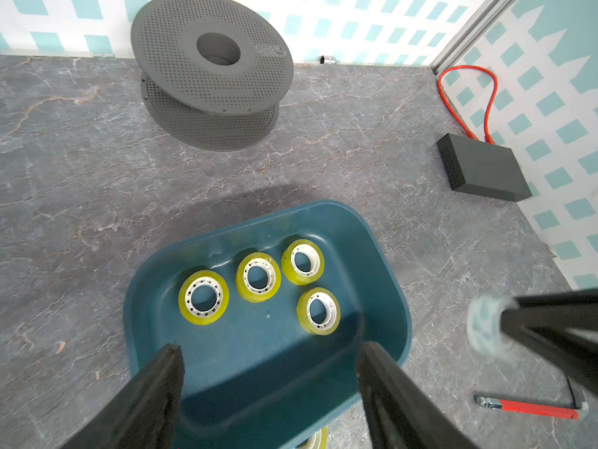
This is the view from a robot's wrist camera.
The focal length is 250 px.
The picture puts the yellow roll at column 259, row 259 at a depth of 27.7 centimeters.
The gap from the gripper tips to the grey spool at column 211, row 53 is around 35.5 centimeters.
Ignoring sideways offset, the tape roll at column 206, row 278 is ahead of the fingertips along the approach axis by 14.0 centimeters.
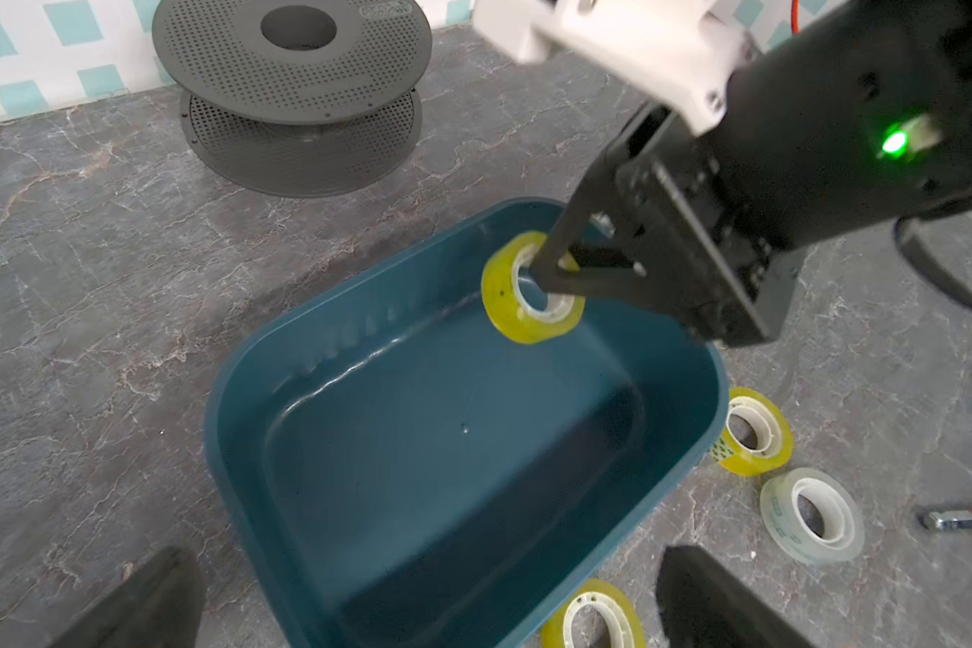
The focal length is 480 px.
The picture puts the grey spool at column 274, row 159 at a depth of 37.4 centimeters.
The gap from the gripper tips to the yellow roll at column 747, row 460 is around 27.1 centimeters.
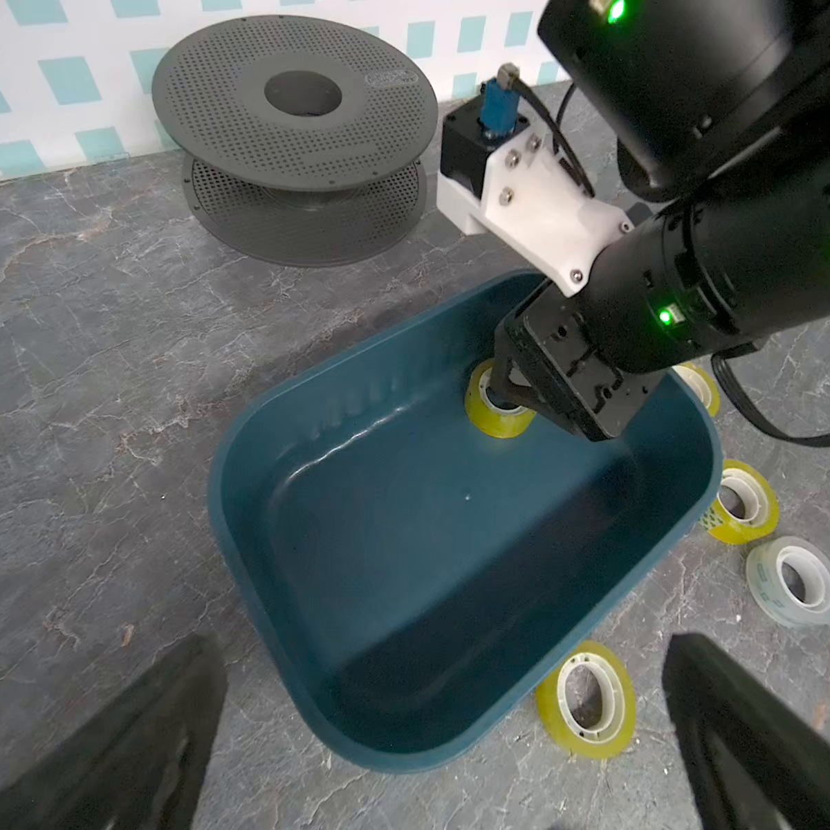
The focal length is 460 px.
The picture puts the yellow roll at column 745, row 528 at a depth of 28.4 centimeters.
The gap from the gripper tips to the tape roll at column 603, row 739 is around 17.8 centimeters.
